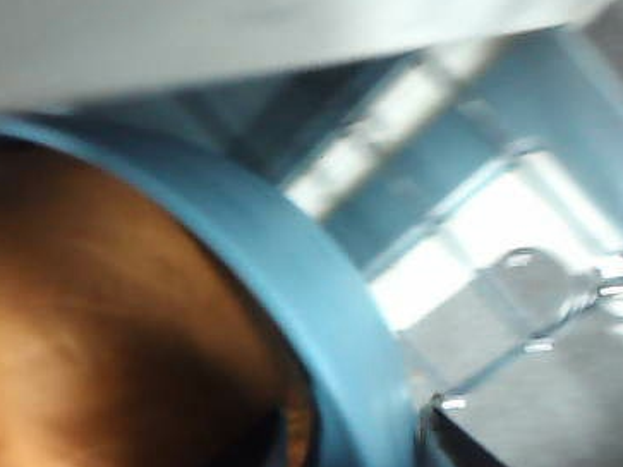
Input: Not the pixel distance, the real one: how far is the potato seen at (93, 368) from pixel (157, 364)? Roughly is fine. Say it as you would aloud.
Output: One centimetre.
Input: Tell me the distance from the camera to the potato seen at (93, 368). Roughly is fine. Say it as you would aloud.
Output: Twelve centimetres.
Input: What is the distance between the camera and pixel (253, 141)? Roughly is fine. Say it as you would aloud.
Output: Nineteen centimetres.
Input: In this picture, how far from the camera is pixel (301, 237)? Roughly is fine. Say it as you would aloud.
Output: Twelve centimetres.
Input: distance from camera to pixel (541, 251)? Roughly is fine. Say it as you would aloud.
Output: Twenty-two centimetres.
